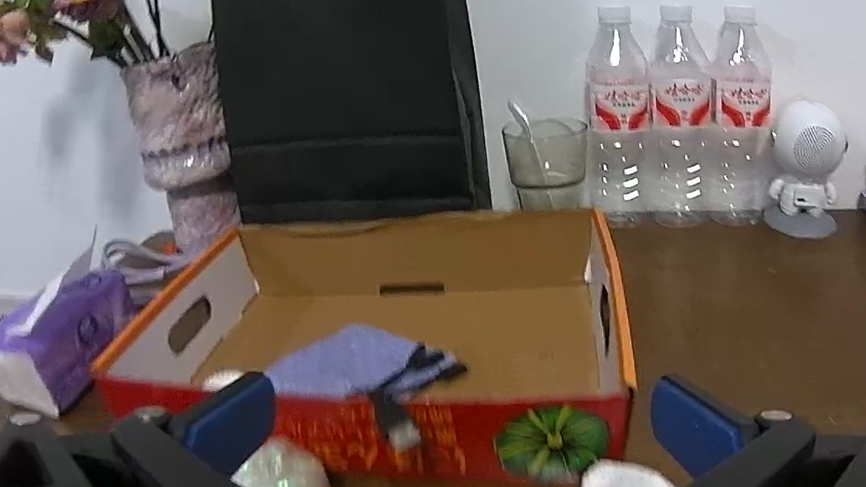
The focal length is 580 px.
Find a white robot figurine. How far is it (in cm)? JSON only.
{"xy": [809, 139], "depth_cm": 48.3}
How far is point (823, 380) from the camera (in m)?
0.331
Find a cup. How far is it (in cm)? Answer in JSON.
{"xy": [546, 164], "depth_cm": 54.5}
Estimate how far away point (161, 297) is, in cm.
39.1
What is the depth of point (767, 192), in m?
0.551
